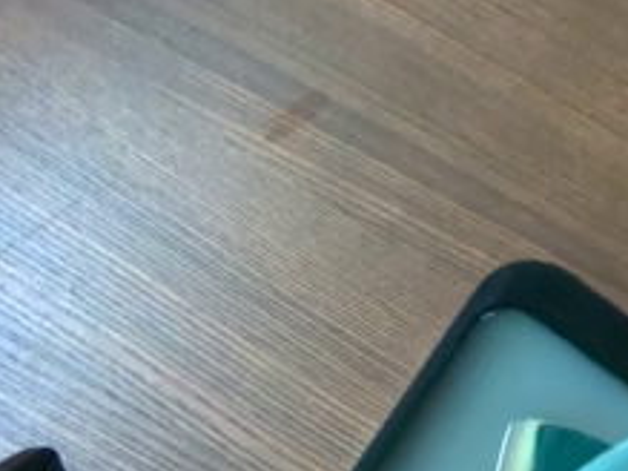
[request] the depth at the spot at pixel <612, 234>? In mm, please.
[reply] approximately 391 mm
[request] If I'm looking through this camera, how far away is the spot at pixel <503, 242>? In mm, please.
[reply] approximately 386 mm
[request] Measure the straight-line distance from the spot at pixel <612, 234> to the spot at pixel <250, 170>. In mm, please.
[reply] approximately 154 mm
